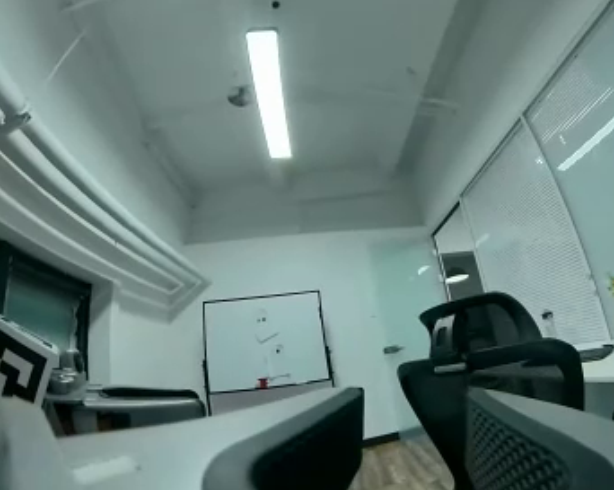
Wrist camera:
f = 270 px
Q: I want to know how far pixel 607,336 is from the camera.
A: Roughly 75.4 centimetres.
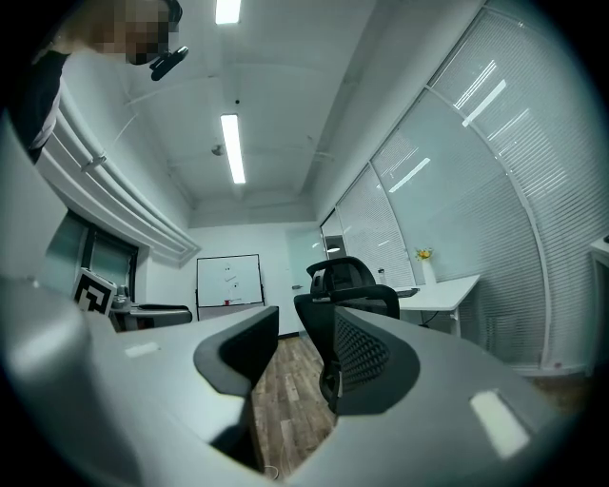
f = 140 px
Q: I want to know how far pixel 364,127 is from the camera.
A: Roughly 154.8 centimetres.
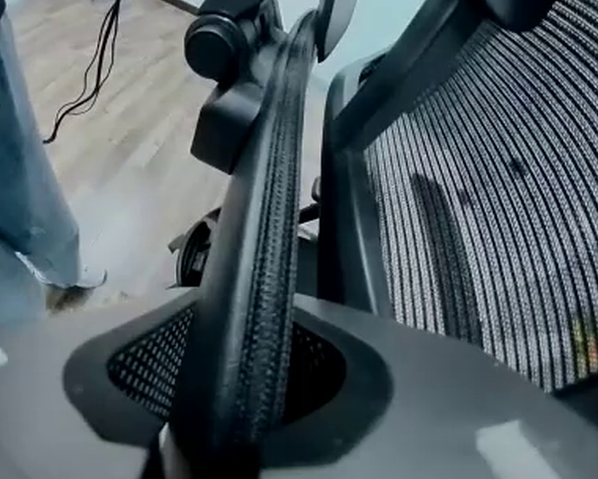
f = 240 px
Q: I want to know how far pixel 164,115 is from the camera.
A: Roughly 107.4 centimetres.
